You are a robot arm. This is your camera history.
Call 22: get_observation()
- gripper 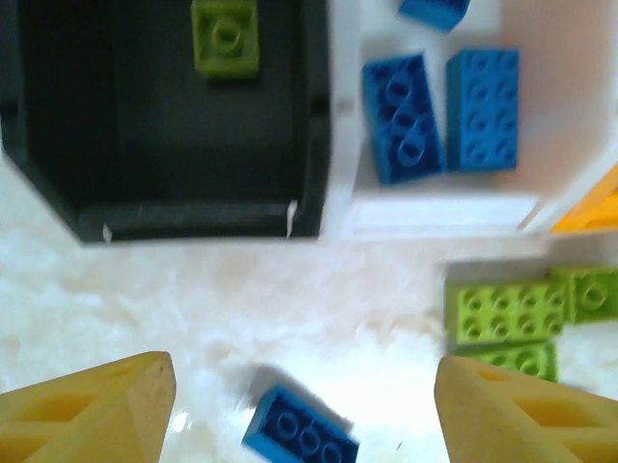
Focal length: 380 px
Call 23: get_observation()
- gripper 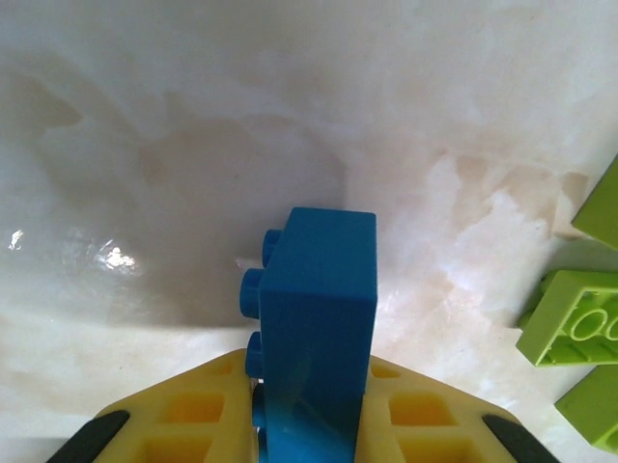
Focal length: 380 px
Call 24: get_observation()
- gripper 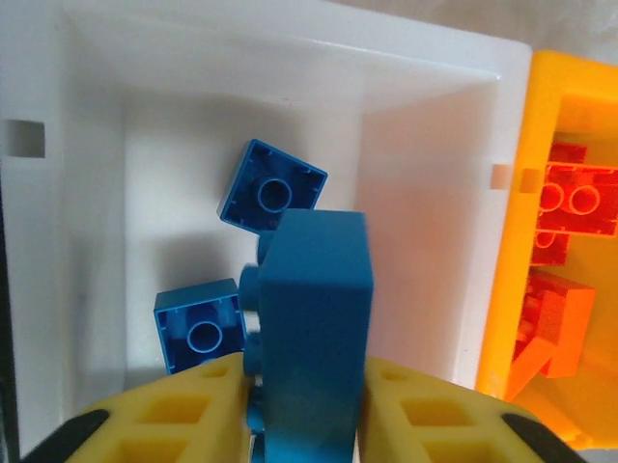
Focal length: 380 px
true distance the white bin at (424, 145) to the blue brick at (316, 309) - 3.3in
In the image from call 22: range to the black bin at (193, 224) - 7.2in
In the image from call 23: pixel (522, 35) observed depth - 3.3in
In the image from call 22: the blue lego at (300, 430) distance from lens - 8.6in
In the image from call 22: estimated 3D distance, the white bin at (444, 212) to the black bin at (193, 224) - 4.8in
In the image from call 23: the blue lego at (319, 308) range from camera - 2.5in
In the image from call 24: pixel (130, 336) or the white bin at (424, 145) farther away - Pixel (130, 336)
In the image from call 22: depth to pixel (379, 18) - 8.4in
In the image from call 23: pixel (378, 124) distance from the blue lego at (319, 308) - 1.8in
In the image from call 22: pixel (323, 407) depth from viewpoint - 9.3in
